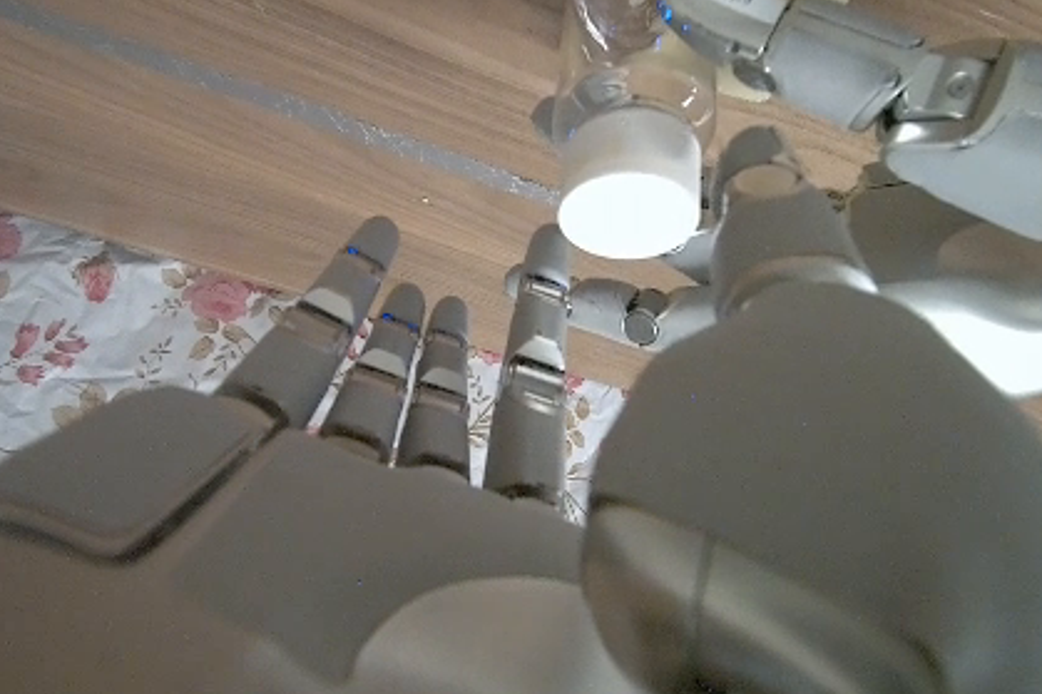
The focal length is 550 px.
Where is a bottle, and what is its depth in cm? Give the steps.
Location: (635, 98)
Edges: (560, 85), (714, 85)
Size in pixels = 714 − 560 = 154 px
Real size ≈ 4.5 cm
Distance from the camera = focal length × real size / size in pixels = 550 × 4.5 / 154 = 16.1 cm
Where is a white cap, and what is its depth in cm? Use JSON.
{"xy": [627, 157], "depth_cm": 15.4}
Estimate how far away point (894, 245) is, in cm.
18.7
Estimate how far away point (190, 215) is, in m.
0.470
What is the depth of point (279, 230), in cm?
46.9
